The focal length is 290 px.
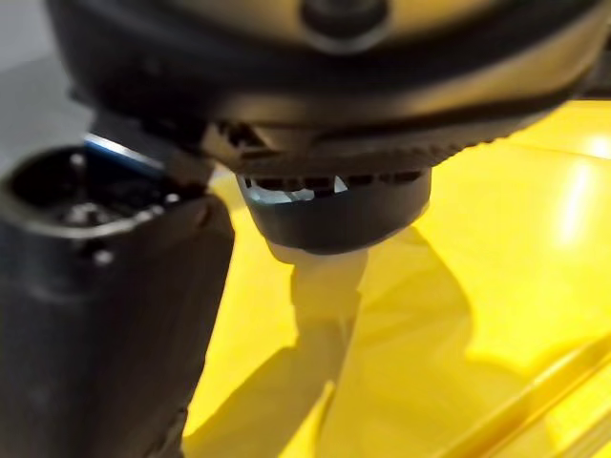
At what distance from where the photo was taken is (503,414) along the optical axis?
128mm

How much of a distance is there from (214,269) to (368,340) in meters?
0.117

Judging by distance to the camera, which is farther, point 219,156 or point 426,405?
point 426,405

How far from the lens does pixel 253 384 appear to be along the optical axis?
0.156 m

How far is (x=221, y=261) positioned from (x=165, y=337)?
2.2 cm

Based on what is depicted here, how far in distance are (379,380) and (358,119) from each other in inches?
5.56

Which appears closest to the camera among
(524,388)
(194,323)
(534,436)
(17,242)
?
(17,242)

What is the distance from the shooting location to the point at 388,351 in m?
0.156

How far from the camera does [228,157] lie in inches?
2.49

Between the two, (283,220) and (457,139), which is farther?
(283,220)

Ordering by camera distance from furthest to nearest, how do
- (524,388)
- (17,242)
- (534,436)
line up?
(524,388)
(534,436)
(17,242)

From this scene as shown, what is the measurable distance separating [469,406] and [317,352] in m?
0.076

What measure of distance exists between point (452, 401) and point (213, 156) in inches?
5.70

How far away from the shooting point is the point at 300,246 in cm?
16.1

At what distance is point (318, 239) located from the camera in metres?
0.159

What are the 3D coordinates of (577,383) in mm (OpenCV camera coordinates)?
(113, 63, 121)

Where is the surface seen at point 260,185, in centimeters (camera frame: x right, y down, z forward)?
(-1.8, -1.7, 10.2)

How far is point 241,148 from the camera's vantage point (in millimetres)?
61

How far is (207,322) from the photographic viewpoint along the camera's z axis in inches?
3.23

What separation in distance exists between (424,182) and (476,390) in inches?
3.96

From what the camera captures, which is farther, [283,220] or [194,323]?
[283,220]

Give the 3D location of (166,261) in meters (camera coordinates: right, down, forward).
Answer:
(-0.031, 0.006, 0.063)

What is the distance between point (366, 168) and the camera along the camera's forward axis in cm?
7.2
